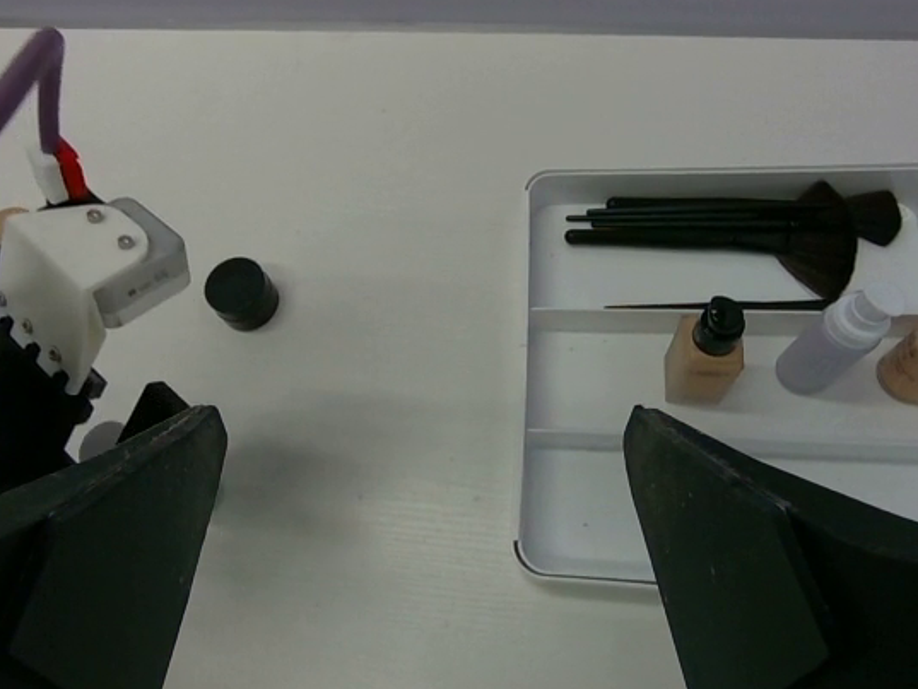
Input: Scanning the image column by column from right to left, which do you reach first, the tan square bottle @ (705, 359) or the dark cap @ (241, 293)?
Output: the tan square bottle
Input: Where should a robot be, left or right of the dark cap @ (241, 293), to pull it away from the side edge of the picture it's nearest?
Output: right
